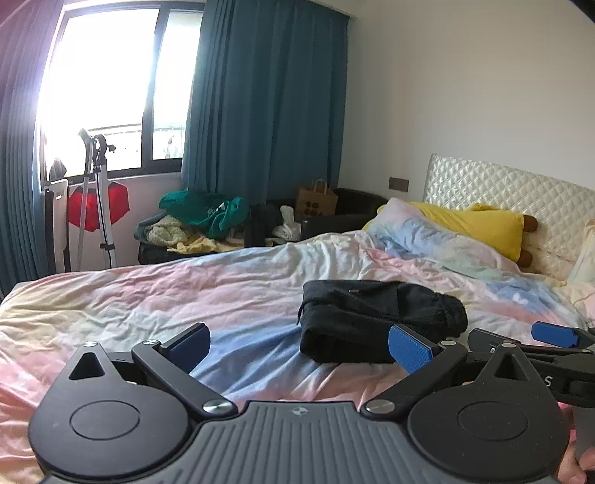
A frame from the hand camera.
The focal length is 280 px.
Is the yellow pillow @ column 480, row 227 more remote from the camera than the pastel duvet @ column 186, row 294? yes
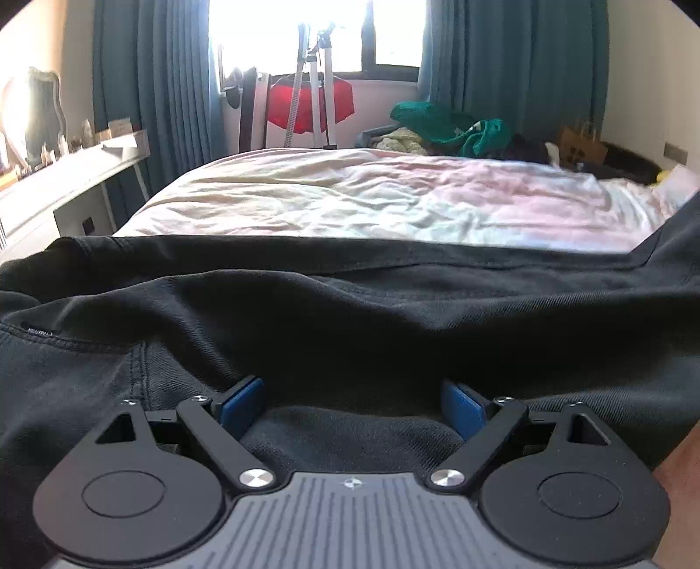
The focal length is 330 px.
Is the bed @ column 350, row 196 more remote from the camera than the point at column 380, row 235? yes
